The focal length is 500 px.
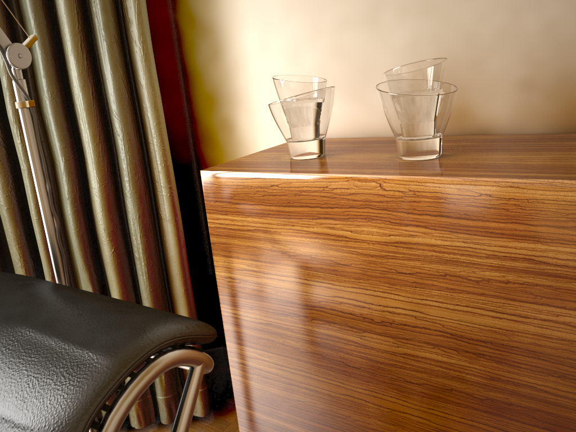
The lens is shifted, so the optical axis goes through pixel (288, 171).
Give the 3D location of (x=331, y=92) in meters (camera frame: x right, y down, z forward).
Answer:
(0.09, -0.17, 1.09)

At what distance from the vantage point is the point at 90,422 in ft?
1.76

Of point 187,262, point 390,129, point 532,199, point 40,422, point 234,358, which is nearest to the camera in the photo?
point 40,422

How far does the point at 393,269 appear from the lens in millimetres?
913

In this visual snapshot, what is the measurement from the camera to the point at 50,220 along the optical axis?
1035 mm

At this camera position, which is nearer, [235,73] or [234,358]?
[234,358]

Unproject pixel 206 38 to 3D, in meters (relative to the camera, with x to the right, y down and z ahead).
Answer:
(-0.26, -0.43, 1.60)

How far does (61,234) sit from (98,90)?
477mm

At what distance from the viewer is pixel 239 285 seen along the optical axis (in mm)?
1146

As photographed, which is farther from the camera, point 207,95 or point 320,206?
point 207,95

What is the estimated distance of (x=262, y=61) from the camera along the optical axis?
4.93 feet

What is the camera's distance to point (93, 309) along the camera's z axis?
27.9 inches

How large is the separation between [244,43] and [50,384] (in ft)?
3.78

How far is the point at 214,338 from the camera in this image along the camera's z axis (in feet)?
2.35

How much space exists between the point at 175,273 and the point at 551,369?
1.09m

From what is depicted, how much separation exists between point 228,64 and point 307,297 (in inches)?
33.0

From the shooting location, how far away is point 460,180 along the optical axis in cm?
81

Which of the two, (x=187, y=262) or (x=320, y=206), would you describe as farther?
(x=187, y=262)

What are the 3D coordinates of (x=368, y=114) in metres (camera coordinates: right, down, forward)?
(0.22, -0.15, 1.35)

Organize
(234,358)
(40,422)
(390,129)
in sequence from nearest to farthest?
(40,422) → (234,358) → (390,129)

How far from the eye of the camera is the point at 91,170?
1478 millimetres

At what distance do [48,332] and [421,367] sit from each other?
65 centimetres

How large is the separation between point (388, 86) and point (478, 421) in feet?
2.08
